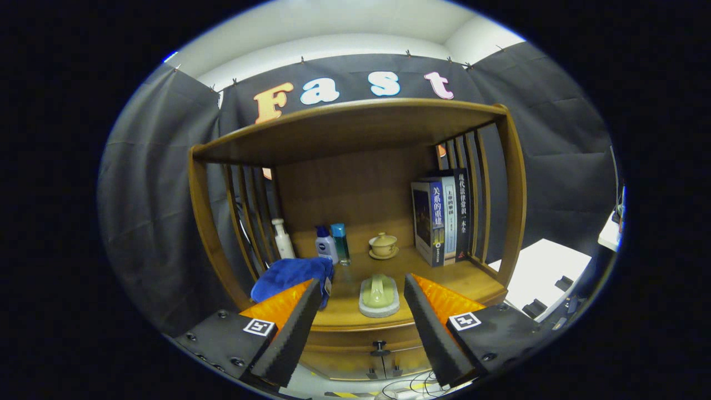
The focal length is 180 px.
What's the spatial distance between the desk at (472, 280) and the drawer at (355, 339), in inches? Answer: 11 in
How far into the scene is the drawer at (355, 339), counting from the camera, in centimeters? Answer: 26 cm
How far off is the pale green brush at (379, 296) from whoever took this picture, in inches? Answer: 12 in
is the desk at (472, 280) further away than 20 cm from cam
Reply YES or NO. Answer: YES
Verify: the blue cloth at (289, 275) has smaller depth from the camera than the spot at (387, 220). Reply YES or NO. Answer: YES
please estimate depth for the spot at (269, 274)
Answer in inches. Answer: 14 in
